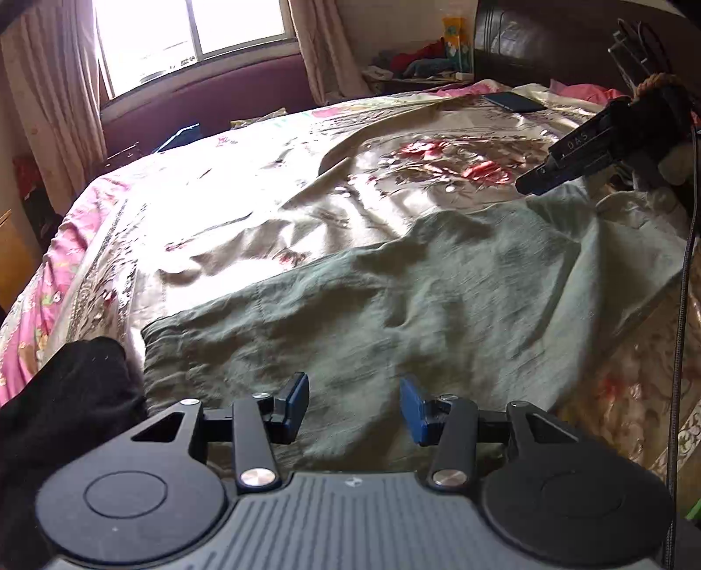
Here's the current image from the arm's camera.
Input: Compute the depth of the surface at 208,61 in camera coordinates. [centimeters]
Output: 155.1
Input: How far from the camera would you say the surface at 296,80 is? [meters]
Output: 1.745
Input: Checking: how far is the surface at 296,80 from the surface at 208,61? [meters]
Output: 0.628
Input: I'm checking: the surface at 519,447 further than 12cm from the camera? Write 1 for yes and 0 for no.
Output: 0
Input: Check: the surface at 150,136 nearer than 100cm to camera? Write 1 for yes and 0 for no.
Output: 0
